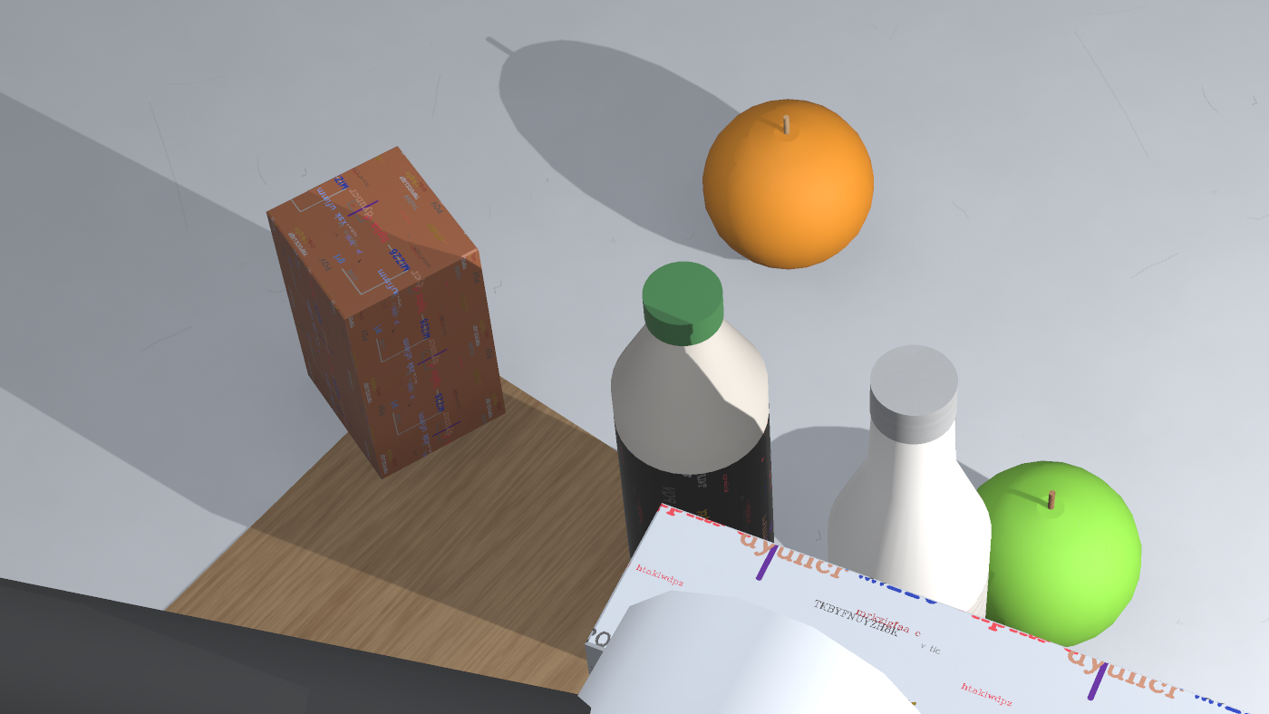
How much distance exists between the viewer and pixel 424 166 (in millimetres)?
1349

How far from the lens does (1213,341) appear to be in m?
1.26

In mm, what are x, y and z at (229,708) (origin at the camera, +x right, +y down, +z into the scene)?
(-98, 85, 691)

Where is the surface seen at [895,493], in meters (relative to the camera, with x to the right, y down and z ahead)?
(0.092, 0.048, 1.004)

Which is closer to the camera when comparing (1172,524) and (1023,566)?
(1023,566)

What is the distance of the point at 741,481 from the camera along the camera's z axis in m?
1.11

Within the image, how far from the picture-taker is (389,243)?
117.1 cm

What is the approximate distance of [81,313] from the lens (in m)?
1.31

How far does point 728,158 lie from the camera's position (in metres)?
1.26

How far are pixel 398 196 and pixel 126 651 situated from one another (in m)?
0.51

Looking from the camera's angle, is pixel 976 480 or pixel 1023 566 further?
pixel 976 480

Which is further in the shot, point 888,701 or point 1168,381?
point 1168,381

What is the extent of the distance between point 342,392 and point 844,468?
219 mm

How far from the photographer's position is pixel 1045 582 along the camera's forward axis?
1122mm

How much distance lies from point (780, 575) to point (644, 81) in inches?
22.87

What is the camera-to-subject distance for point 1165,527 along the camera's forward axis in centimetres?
120.5

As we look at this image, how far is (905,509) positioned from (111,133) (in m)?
0.53
